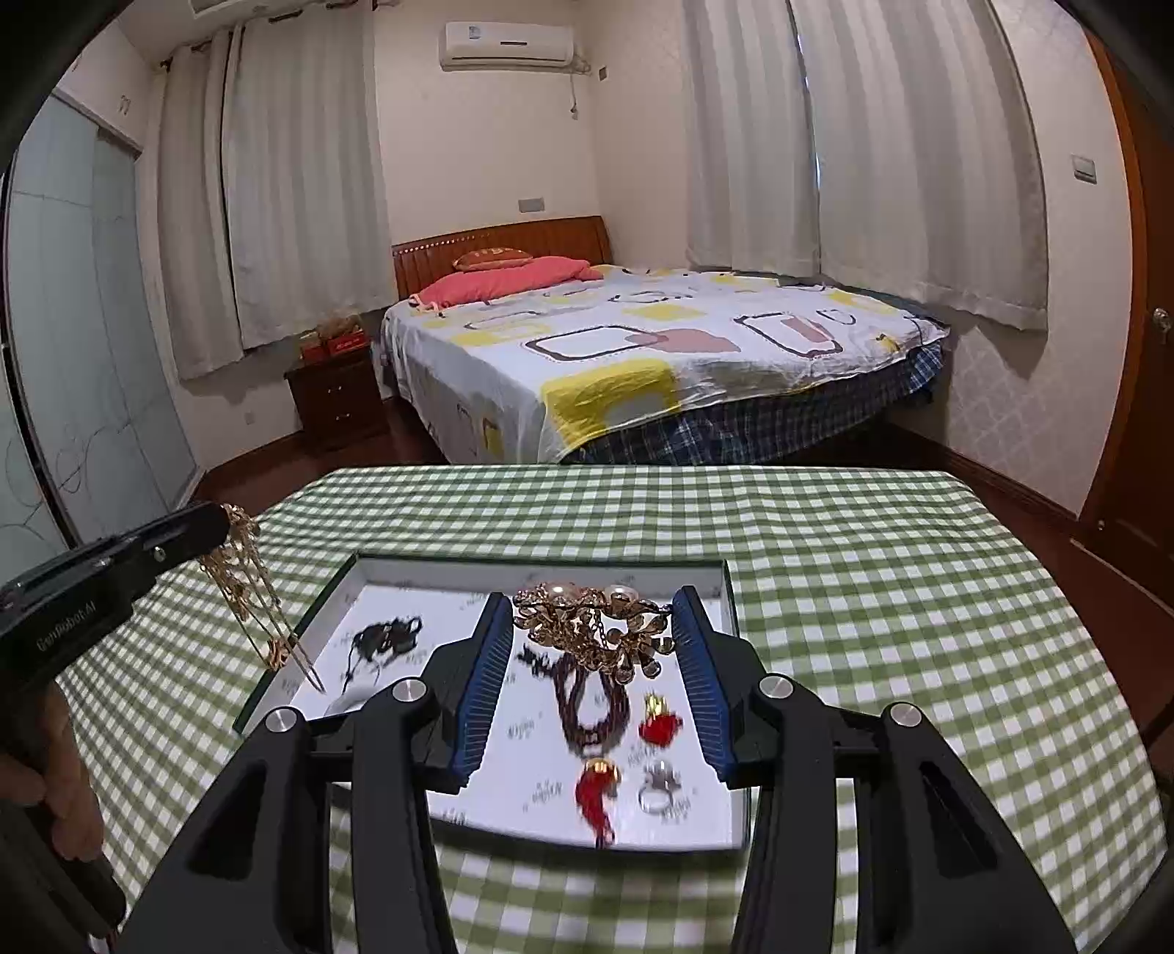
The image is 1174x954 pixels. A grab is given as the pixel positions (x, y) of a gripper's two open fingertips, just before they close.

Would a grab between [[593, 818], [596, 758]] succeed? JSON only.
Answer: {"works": false, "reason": "slips"}

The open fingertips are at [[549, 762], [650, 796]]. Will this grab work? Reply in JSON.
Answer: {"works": true}

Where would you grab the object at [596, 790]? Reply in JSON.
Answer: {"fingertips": [[560, 779], [629, 798]]}

